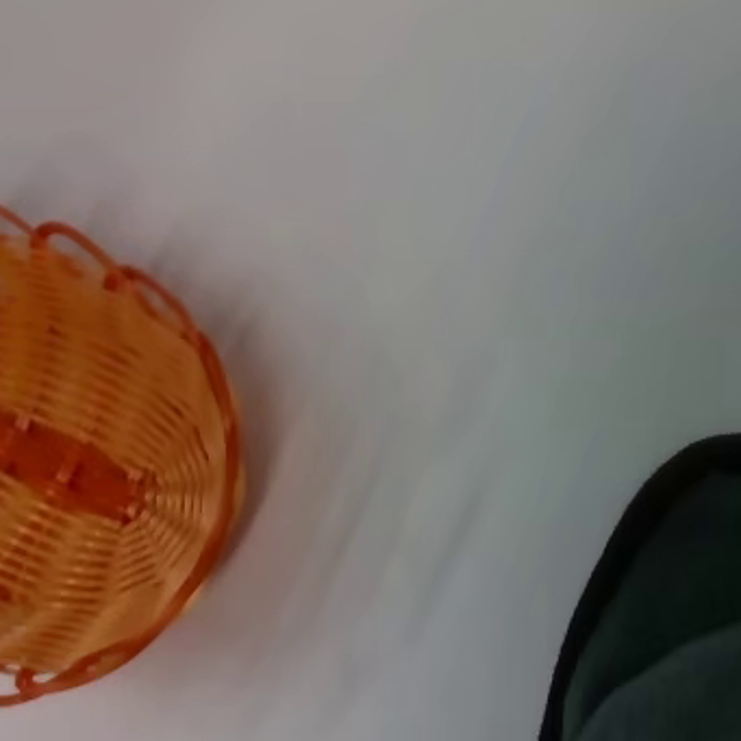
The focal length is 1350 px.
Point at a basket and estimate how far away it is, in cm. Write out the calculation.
Pixel: (48, 455)
Edge pixels: (47, 224), (47, 692)
Apparent span = 692 - 224 = 468 px
Real span ~ 12.9 cm
Distance from the camera = focal length * real span / apparent span = 1350 * 12.9 / 468 = 37.2 cm
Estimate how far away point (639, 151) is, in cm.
35.9
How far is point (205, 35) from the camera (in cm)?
37.7
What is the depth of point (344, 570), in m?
0.366
